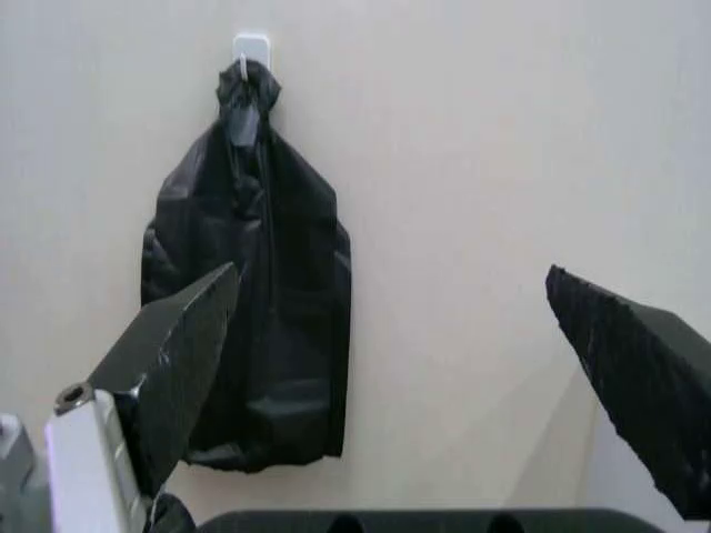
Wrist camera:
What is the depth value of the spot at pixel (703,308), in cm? Approximately 51.2 cm.
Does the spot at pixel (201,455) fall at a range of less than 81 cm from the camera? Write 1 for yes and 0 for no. 1
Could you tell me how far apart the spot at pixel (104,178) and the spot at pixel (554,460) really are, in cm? roughly 75.9 cm
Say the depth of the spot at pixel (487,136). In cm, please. 49.4 cm.
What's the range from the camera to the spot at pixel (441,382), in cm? Roughly 55.3 cm from the viewpoint.
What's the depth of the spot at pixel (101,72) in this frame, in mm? Close to 510 mm.
